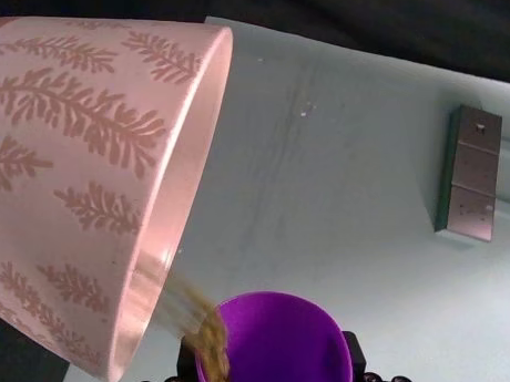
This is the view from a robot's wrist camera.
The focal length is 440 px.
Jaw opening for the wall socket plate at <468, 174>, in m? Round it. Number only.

0.09

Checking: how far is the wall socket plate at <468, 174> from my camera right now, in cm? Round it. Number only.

80

